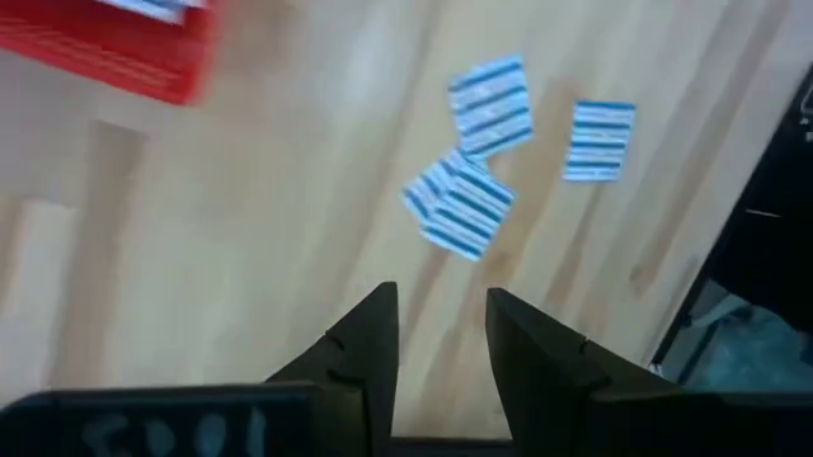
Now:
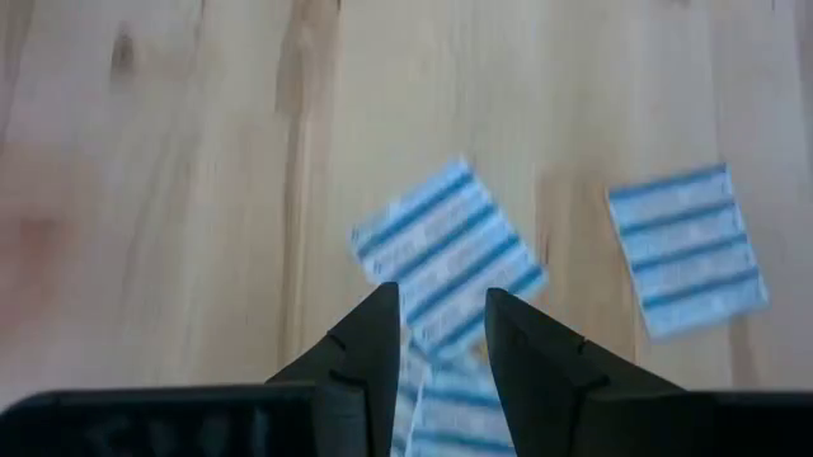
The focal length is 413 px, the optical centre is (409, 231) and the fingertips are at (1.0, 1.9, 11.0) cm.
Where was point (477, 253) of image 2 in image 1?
[506, 109]
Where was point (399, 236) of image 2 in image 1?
[473, 86]
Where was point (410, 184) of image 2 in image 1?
[488, 58]
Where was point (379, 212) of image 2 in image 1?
[467, 69]
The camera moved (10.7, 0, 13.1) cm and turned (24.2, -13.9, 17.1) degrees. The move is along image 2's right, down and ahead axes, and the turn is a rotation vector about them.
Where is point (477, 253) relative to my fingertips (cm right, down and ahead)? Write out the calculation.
Same point in image 1: (506, 109)
Lens distortion: small
Without the rotation = (506, 109) rotated by (-24.2, 13.9, -17.1) degrees = (596, 244)
Disparity in x = 596 - 477 = 119 px
Pixels from centre = 596 - 409 = 187 px
Depth = (focal length * move right - pixels from centre * move ahead) / disparity = (413 * 10.7 - 187 * 13.1) / 119 = (4419.1 - 2449.7) / 119 = 1969.4 / 119 = 16.5 cm
Right of the camera = (x - centre x) * depth / focal length = (477 - 409) * 16.5 / 413 = 2.7 cm
Down from the camera = (y - centre y) * depth / focal length = (253 - 231) * 16.5 / 413 = 0.9 cm
From the fingertips = (right, down, depth) - fingertips = (2.7, 0.9, 16.5) - (1.0, 1.9, 11.0) = (1.7, -1.0, 5.5) cm
Is that point where the fingertips would close? no
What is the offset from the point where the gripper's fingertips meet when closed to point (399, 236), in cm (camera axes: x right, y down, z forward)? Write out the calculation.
Same point in image 1: (473, 86)
Lens distortion: small
Without the rotation = (473, 86) rotated by (-24.2, 13.9, -17.1) degrees = (553, 234)
Disparity in x = 553 - 399 = 154 px
Pixels from centre = 553 - 409 = 144 px
Depth = (focal length * move right - pixels from centre * move ahead) / disparity = (413 * 10.7 - 144 * 13.1) / 154 = (4419.1 - 1886.4) / 154 = 2532.7 / 154 = 16.4 cm
Right of the camera = (x - centre x) * depth / focal length = (399 - 409) * 16.4 / 413 = -0.4 cm
Down from the camera = (y - centre y) * depth / focal length = (236 - 231) * 16.4 / 413 = 0.2 cm
From the fingertips = (right, down, depth) - fingertips = (-0.4, 0.2, 16.4) - (1.0, 1.9, 11.0) = (-1.4, -1.7, 5.4) cm
Is that point where the fingertips would close? no
